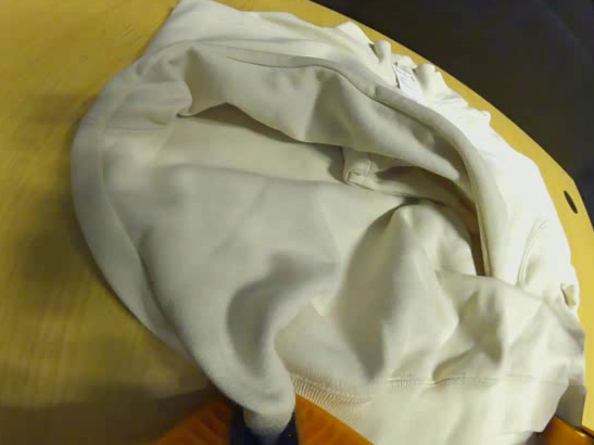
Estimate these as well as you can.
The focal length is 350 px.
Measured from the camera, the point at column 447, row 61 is 47.7 cm away.
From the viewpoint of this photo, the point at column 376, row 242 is 19.0 cm away.
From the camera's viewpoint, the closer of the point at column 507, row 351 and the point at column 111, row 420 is the point at column 111, row 420.
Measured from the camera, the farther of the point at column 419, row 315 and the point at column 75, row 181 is the point at column 419, row 315.
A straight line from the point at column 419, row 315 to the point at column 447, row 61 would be 50.9 cm long.
